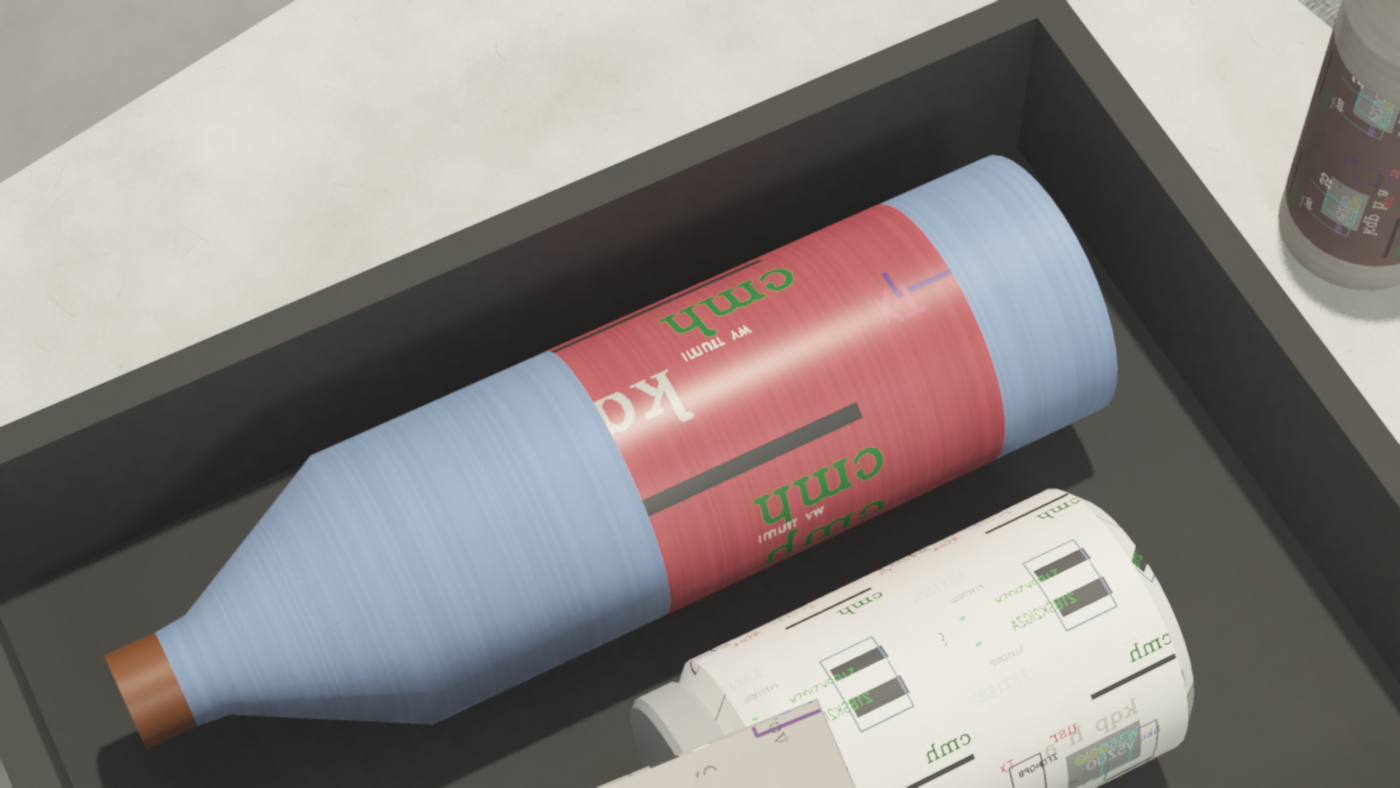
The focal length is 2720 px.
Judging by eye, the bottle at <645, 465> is 78.7 centimetres from the camera.
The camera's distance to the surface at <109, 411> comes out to 81.1 centimetres.
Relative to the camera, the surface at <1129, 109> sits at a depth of 86.4 centimetres.
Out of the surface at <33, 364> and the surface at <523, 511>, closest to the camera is the surface at <523, 511>.
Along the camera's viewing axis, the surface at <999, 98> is 91.2 centimetres out.
